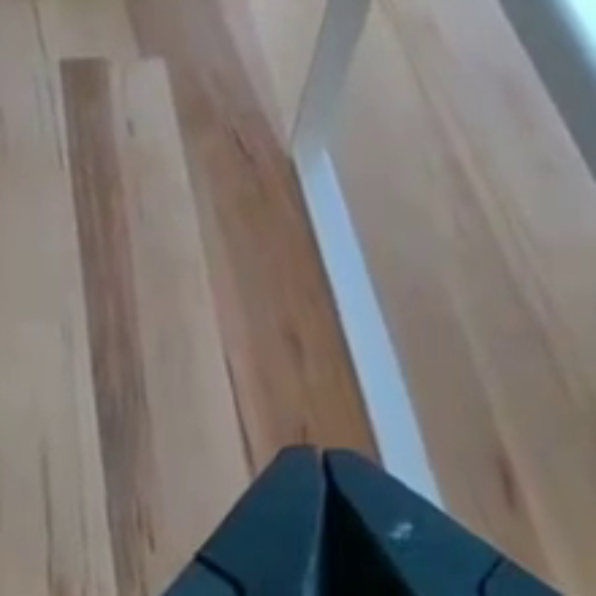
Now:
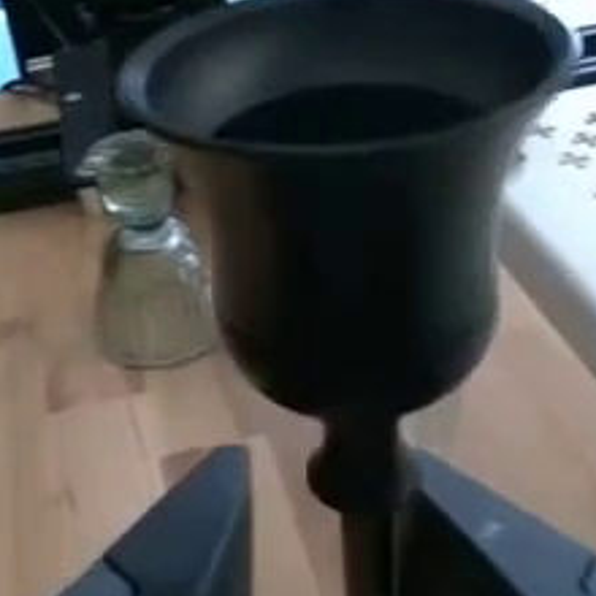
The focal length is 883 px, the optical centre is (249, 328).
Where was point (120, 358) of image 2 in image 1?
out of view
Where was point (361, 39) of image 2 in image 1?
moved
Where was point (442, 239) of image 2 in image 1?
moved
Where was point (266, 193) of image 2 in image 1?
moved
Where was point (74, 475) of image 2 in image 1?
out of view
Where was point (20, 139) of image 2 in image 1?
out of view
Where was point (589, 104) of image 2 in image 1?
out of view
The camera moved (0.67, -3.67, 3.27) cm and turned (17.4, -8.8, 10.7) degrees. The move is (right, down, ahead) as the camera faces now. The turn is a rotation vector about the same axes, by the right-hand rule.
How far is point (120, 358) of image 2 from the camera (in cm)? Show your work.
Match in image 1: out of view, so can't triangulate
Depth ≈ 39.9 cm
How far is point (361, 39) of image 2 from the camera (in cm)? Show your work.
Match in image 1: it moved, so can't triangulate
Depth ≈ 8.6 cm
